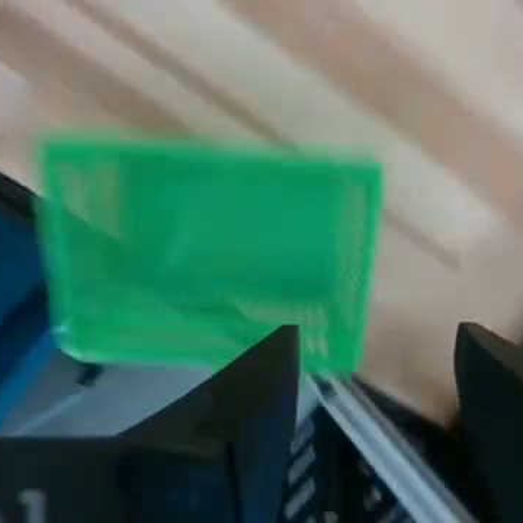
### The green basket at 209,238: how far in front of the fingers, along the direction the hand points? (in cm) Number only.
17.0

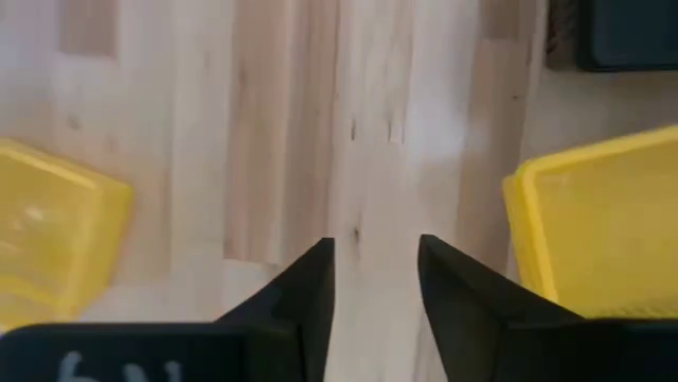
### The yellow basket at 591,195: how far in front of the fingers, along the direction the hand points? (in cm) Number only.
10.2

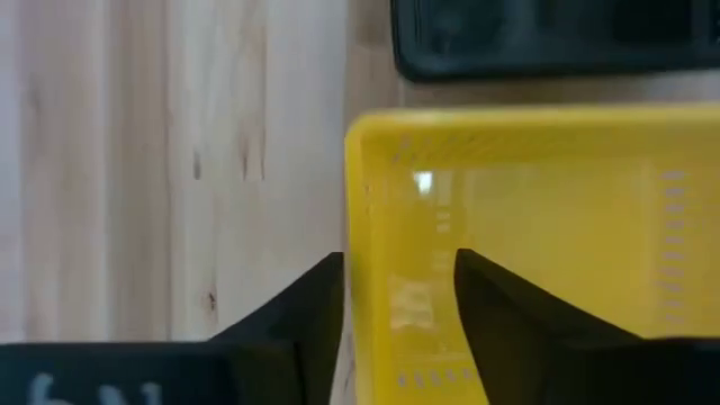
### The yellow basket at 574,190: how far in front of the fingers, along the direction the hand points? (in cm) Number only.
7.4

